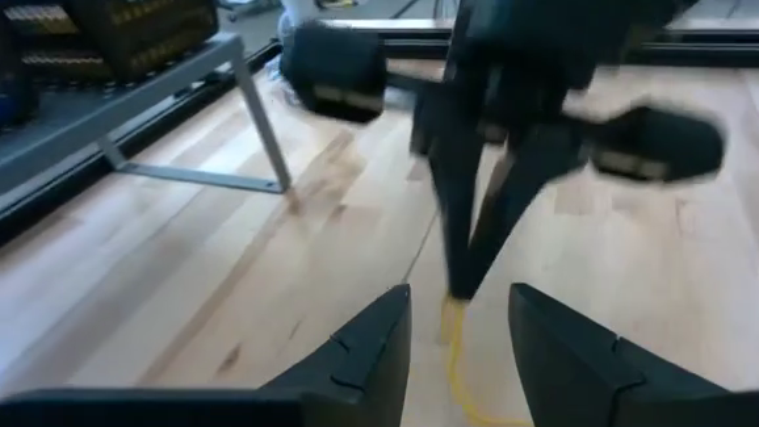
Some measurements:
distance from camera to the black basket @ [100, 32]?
Approximately 21.7 centimetres.
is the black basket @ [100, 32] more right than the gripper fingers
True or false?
false
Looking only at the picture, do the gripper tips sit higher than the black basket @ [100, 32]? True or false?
False.
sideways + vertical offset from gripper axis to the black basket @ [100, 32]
17.8 centimetres left, then 7.5 centimetres up.
